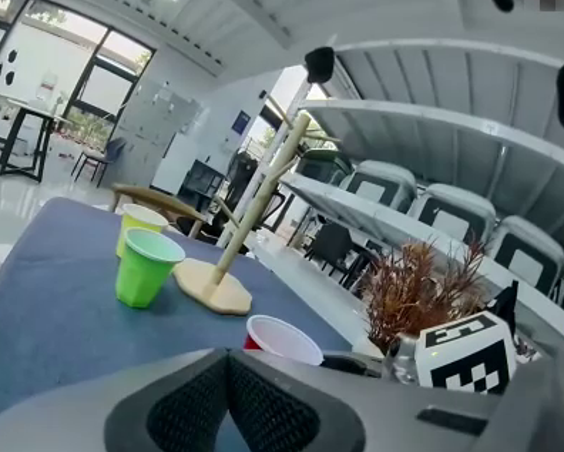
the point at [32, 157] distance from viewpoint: 157.0 centimetres
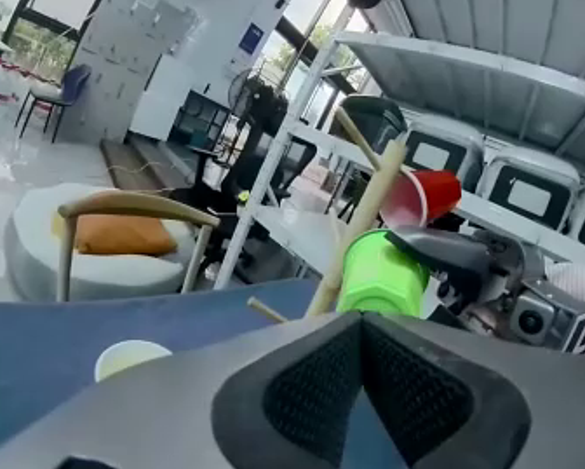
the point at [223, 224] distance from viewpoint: 138.5 centimetres
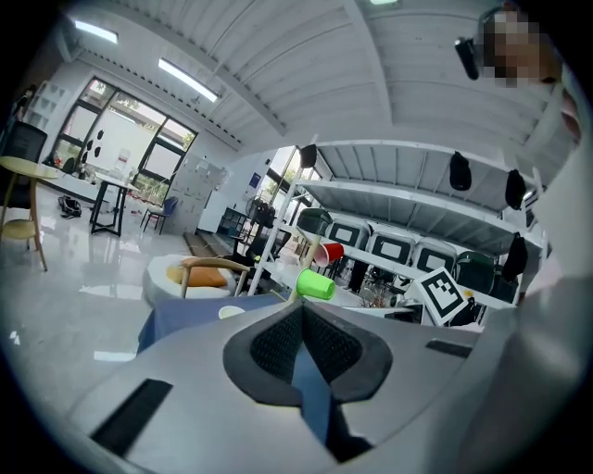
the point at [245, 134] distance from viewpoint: 295.8 centimetres
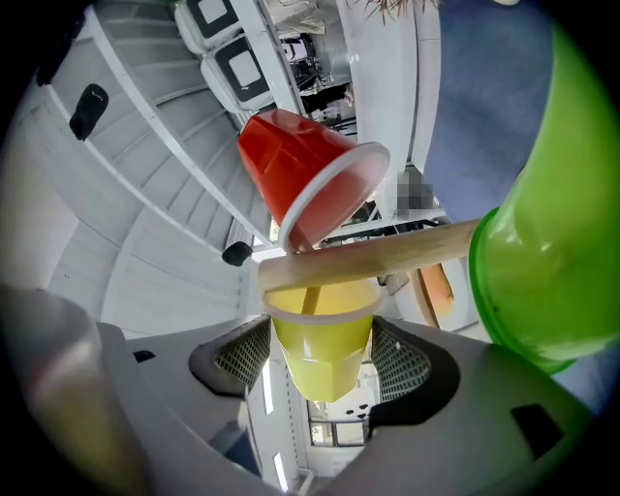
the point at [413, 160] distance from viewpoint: 100.4 centimetres
